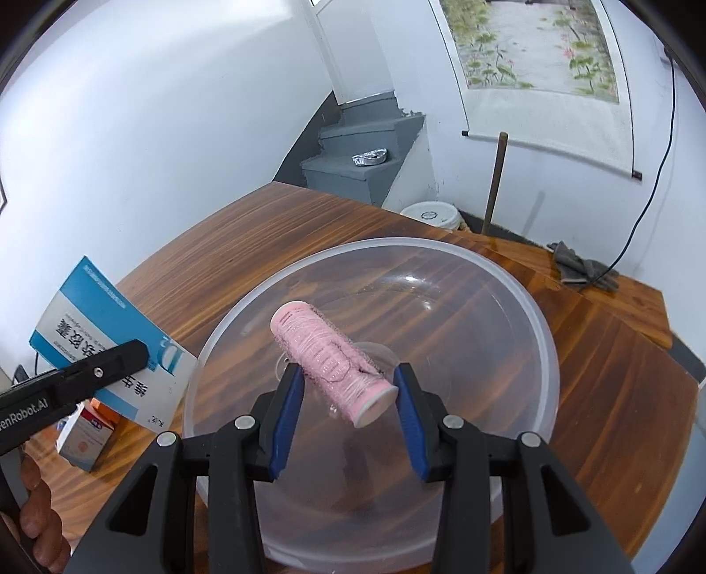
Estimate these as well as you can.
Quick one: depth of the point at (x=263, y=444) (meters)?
~0.071 meters.

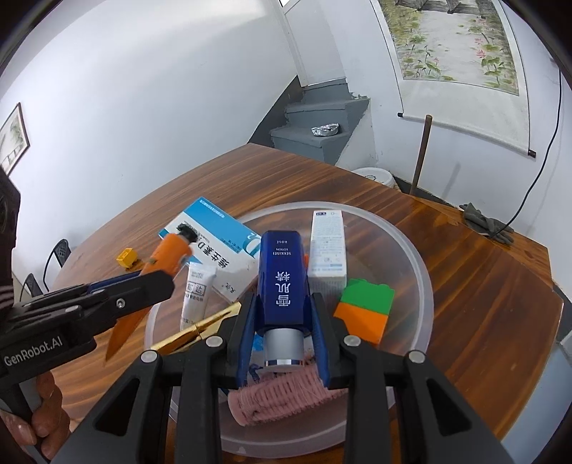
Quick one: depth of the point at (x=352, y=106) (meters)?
~1.106 meters.

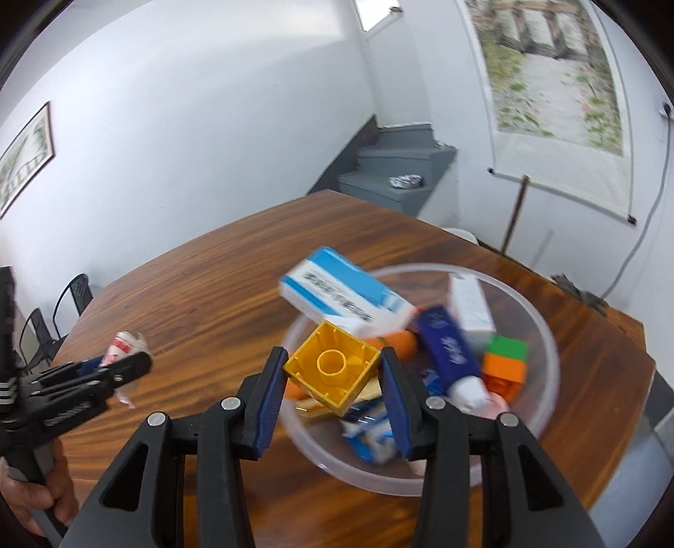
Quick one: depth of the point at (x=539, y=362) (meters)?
~0.141 meters.

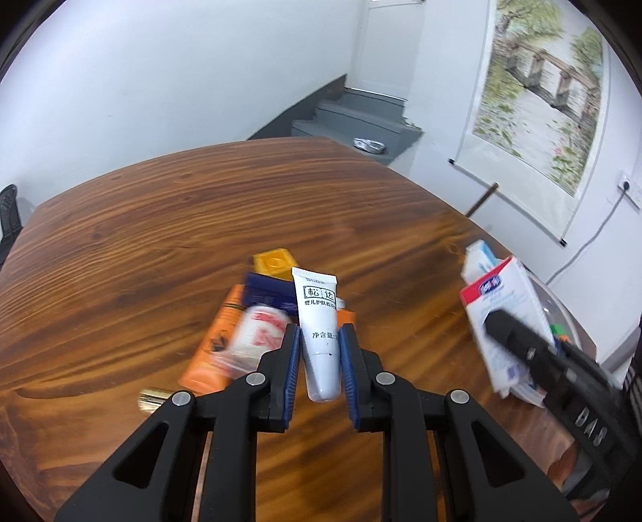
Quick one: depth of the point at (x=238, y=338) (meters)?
~0.163 meters.

